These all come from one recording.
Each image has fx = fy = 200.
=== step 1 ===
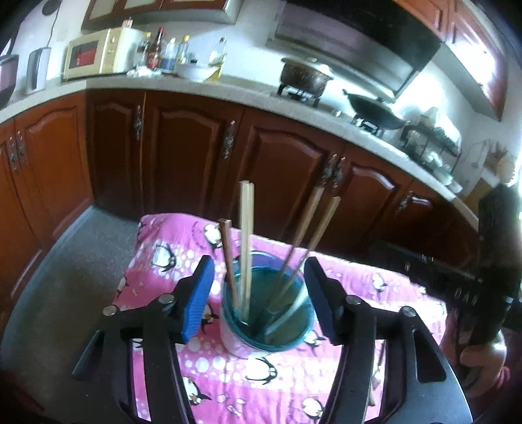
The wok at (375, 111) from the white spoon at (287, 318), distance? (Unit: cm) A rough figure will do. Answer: 93
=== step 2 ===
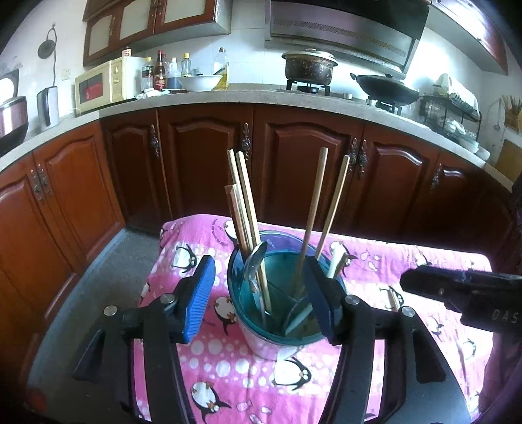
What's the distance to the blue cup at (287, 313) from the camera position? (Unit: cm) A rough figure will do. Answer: 20
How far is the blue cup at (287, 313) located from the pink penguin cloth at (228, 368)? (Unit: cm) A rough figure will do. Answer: 11
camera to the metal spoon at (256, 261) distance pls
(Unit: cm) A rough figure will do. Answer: 17
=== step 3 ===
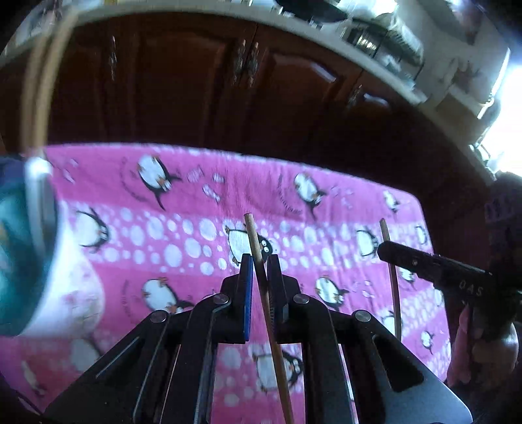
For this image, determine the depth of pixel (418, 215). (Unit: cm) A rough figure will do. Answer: 35
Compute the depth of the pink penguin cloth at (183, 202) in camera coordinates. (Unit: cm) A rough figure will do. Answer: 21
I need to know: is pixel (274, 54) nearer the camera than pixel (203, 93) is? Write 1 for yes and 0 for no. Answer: 1
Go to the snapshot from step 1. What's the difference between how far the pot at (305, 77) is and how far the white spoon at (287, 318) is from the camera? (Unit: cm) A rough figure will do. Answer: 44
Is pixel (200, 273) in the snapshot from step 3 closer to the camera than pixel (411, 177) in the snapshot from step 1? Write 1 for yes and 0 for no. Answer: 1
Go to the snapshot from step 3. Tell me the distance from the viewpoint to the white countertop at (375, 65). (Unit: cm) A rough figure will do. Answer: 47
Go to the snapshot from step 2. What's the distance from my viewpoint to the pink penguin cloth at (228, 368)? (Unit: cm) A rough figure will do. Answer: 20
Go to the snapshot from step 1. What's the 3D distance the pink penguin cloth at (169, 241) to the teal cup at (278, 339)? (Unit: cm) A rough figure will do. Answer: 25
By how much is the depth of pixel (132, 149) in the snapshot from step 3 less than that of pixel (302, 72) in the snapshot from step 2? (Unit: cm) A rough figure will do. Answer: 47
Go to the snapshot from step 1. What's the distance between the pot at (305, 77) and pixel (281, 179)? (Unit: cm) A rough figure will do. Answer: 45
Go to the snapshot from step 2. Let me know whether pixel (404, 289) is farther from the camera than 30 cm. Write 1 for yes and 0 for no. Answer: 0
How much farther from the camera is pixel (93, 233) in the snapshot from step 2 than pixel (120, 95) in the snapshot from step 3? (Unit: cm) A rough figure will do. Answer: 35
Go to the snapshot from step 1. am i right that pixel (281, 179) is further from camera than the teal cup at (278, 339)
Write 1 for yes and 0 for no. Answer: 1
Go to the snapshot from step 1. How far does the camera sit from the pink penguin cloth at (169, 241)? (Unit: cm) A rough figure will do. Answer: 34
